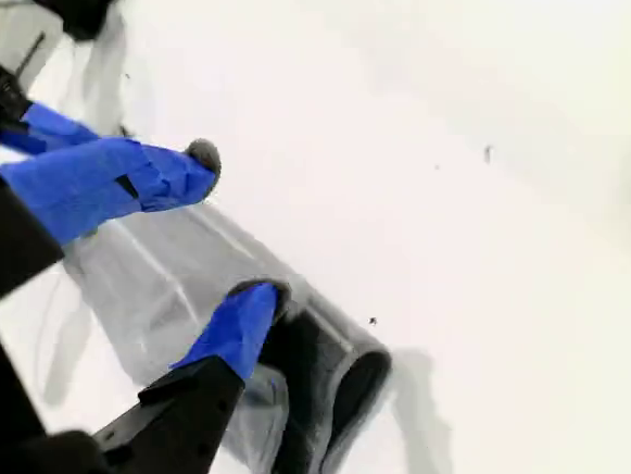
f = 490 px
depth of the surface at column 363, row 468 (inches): 8.0
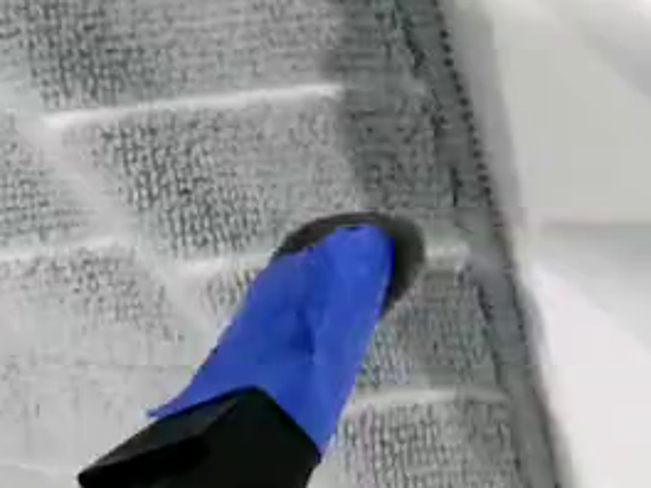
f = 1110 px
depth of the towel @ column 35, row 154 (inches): 7.7
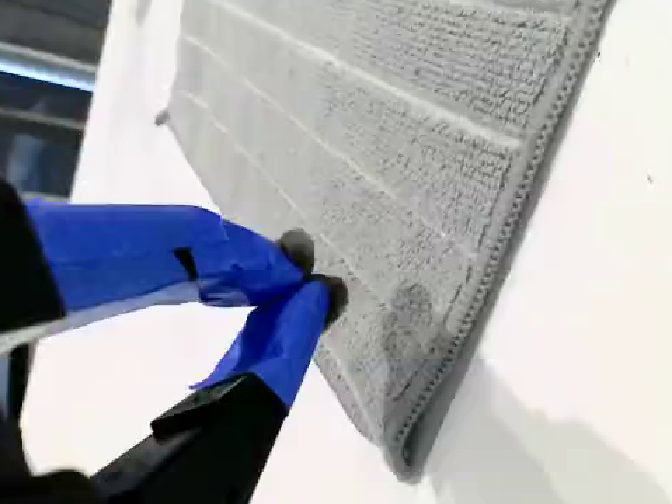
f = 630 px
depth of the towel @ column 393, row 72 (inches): 6.4
